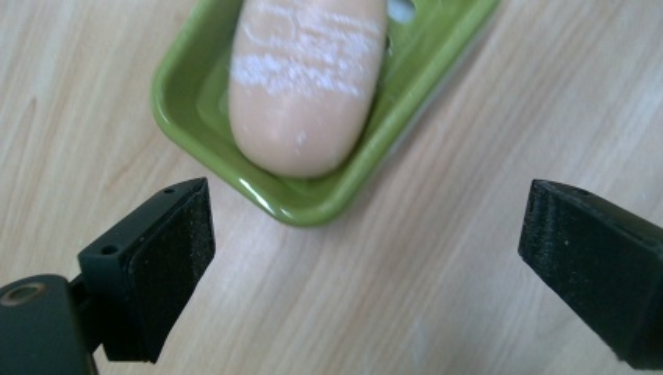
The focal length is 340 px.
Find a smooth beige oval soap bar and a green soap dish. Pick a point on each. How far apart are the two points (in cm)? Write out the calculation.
Smooth beige oval soap bar: pixel (310, 42), depth ≈ 12.2 cm
Green soap dish: pixel (296, 207), depth ≈ 12.7 cm
Gap in the image plane ≈ 6.0 cm
Depth gap = 12.7 - 12.2 = 0.5 cm
Straight-line distance = sqrt(gap in the image plane^2 + depth gap^2) = sqrt(6.0^2 + 0.5^2) = 6.0 cm
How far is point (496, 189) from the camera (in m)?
0.155
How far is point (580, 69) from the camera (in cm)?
14.4
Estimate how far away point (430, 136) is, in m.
0.157
